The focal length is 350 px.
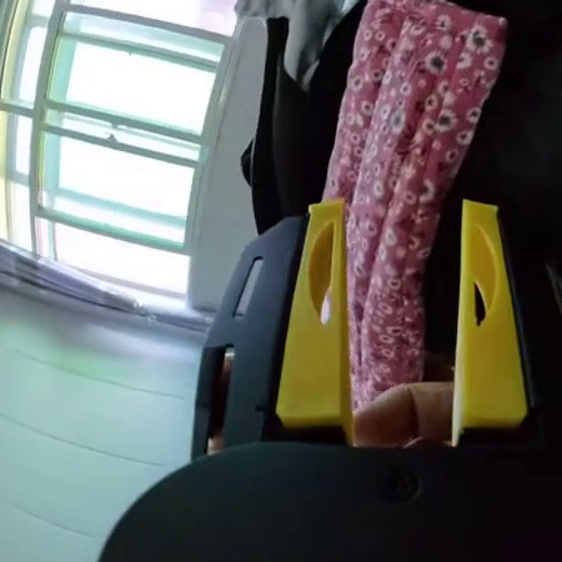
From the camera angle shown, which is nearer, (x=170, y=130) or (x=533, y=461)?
(x=533, y=461)

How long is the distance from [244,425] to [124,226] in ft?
10.44

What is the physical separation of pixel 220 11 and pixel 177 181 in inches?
49.81

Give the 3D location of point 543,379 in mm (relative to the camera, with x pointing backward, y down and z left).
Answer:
(-56, 22, -51)

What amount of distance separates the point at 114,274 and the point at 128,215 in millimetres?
576

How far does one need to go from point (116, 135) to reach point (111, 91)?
0.32 meters

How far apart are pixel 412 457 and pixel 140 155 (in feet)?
9.51

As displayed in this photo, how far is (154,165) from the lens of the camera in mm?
2627

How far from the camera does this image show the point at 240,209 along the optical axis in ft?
8.78

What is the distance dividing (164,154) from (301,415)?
2801 millimetres

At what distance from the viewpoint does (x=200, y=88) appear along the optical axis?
229.5 cm

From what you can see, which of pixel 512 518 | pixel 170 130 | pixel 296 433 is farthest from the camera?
pixel 170 130

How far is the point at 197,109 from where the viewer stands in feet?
7.79

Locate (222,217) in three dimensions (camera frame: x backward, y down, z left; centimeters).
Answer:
(-272.8, -46.6, 45.7)

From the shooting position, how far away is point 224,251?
287.1cm

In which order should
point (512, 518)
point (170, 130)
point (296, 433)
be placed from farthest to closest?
point (170, 130) > point (296, 433) > point (512, 518)

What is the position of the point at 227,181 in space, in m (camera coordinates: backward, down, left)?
(-2.582, -0.708, 0.415)

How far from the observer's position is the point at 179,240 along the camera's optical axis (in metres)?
2.96

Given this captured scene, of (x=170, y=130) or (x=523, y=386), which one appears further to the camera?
(x=170, y=130)

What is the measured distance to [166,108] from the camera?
2.38 meters

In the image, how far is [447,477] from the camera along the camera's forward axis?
0.152ft

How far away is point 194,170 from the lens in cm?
261.4

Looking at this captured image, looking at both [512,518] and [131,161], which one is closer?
[512,518]
